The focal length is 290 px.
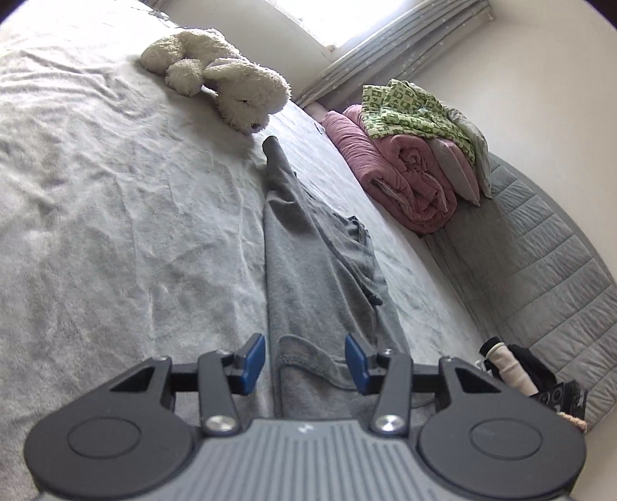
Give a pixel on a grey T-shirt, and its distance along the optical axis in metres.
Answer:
(309,270), 0.274 metres

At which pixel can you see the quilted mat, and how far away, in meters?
(540, 247), 0.880 meters

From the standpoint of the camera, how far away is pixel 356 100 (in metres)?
2.057

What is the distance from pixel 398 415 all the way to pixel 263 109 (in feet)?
1.573

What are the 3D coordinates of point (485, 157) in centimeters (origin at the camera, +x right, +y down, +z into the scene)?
(75.3, -48.0, 96.5)

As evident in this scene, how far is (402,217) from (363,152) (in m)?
0.302

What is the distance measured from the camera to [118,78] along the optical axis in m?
0.241

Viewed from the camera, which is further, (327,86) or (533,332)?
(327,86)

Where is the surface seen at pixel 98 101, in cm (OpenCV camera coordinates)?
(-20.4, -16.8, 19.2)

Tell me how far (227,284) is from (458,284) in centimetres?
106.0

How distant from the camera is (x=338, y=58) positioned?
74.48 inches

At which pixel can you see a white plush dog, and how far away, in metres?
[220,81], 0.373 metres

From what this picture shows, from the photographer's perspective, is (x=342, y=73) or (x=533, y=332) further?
(x=342, y=73)

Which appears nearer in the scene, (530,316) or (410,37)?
(530,316)

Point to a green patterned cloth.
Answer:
(411,114)

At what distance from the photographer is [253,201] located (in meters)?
0.303

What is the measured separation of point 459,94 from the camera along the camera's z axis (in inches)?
63.44

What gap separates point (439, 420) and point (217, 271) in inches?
6.69

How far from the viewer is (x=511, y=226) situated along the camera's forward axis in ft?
3.289

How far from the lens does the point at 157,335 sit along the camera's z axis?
131 mm

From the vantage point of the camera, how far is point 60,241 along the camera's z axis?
4.32 inches
